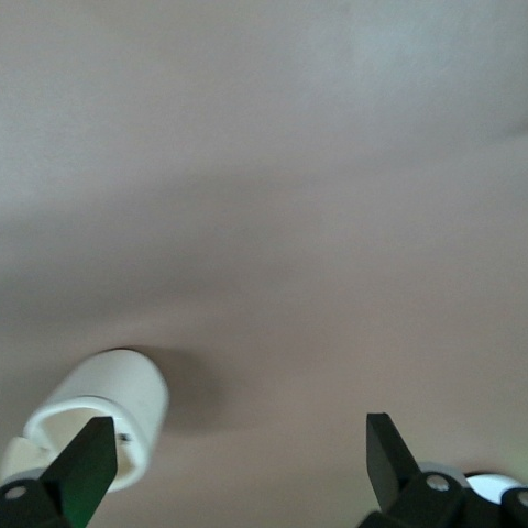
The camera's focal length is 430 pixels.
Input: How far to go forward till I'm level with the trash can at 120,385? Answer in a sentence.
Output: In the pointing direction, the distance still to close between the jaws and the trash can at 120,385 is 0.342 meters.
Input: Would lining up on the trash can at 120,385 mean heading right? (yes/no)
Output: No.
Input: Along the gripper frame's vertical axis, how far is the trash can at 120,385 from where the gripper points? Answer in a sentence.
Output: For the arm to point straight at the trash can at 120,385, its up/down shift in the tool frame is 0.138 meters down.
